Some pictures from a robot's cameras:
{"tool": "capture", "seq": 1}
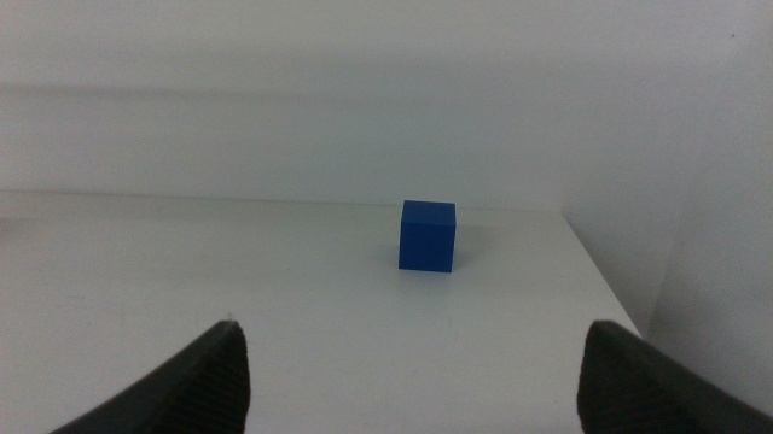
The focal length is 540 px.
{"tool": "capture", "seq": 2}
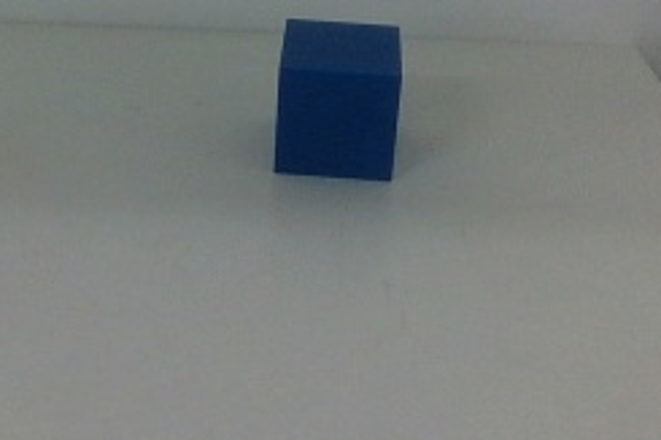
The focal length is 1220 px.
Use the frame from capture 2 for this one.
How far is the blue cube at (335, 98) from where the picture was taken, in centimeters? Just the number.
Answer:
49.8
